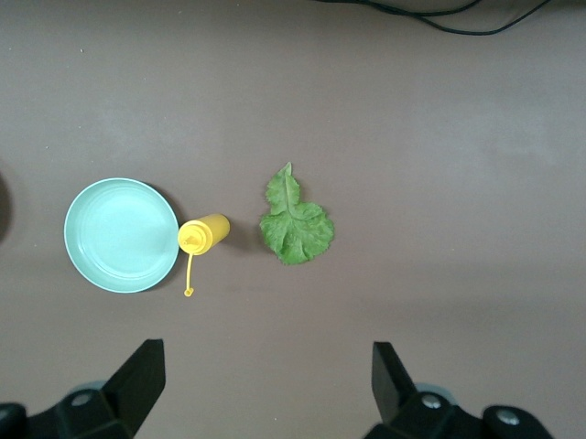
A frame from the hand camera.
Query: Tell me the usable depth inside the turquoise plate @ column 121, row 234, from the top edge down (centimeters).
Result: 1.7
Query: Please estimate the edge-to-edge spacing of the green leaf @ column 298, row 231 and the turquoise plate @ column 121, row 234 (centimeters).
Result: 14.1
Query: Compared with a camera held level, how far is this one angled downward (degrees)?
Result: 83
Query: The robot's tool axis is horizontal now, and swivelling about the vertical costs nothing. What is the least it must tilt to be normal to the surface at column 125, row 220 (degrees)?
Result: 90
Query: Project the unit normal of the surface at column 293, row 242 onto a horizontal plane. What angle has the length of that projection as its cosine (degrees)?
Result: 86
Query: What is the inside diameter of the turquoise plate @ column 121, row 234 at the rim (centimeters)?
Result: 18.6
